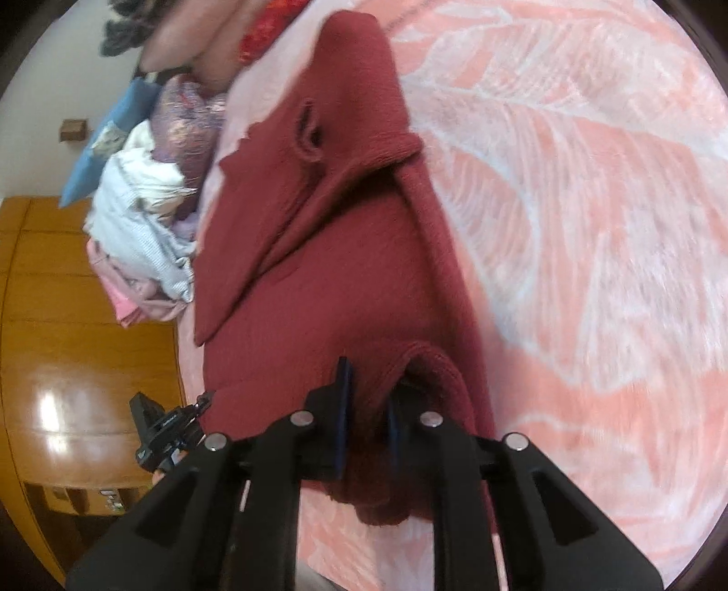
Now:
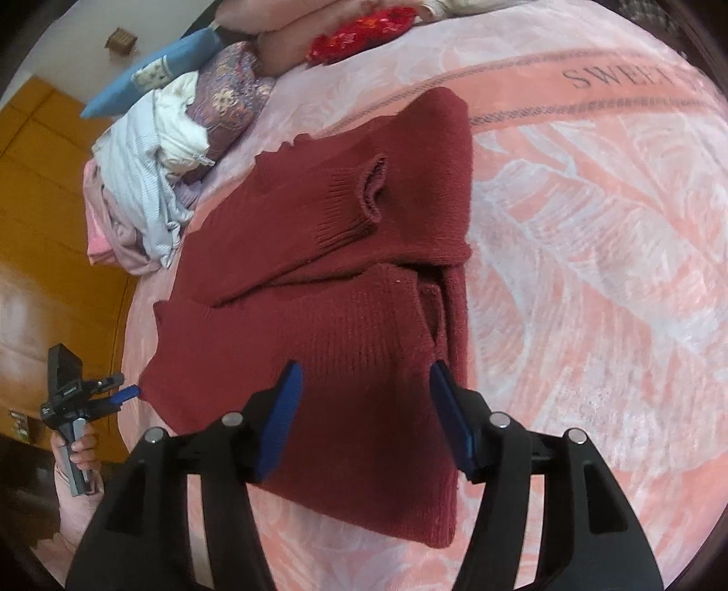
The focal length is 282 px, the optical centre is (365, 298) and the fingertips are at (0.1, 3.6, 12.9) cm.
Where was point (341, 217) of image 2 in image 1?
[292, 173]
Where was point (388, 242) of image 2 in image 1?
[336, 174]
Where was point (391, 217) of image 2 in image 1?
[333, 149]
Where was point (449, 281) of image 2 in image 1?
[402, 180]
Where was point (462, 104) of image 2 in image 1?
[364, 16]
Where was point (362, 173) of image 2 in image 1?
[293, 124]
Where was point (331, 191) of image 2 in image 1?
[281, 156]
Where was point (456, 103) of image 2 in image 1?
[356, 17]
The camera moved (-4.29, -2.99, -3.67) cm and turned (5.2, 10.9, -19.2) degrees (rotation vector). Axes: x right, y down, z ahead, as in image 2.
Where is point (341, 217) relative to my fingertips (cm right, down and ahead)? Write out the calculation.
In image 1: (292, 173)
Lens distortion: small
Corrected for the turn = (292, 173) rotated by (-5.2, -10.9, 19.2) degrees = (279, 170)
Parallax in x = 279 − 341 = -62 px
Pixels from centre = 279 − 365 = -86 px
Depth = (focal length × move right − pixels from centre × move ahead) / parallax = (282 × (-4.29) − (-86) × (-3.67)) / (-62) = (-1209.78 − 315.62) / (-62) = -1525.4 / (-62) = 24.6 cm
Right of the camera ≈ -2.2 cm
Down from the camera ≈ -7.4 cm
Offset = (right, down, depth) − fingertips = (-2.2, -7.4, 24.6) − (0.1, 3.6, 12.9) = (-2.3, -11.0, 11.7) cm
Would the fingertips close on that exact spot? no
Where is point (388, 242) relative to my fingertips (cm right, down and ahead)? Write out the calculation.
In image 1: (336, 174)
Lens distortion: small
Corrected for the turn = (336, 174) rotated by (-5.2, -10.9, 19.2) degrees = (322, 189)
Parallax in x = 322 − 388 = -66 px
Pixels from centre = 322 − 365 = -43 px
Depth = (focal length × move right − pixels from centre × move ahead) / parallax = (282 × (-4.29) − (-43) × (-3.67)) / (-66) = (-1209.78 − 157.81) / (-66) = -1367.59 / (-66) = 20.7 cm
Right of the camera = (x − centre x) × depth / focal length = (388 − 365) × 20.7 / 282 = 1.7 cm
Down from the camera = (y − centre y) × depth / focal length = (242 − 298) × 20.7 / 282 = -4.1 cm
Offset = (right, down, depth) − fingertips = (1.7, -4.1, 20.7) − (0.1, 3.6, 12.9) = (1.6, -7.7, 7.8) cm
Would the fingertips close on that exact spot? no
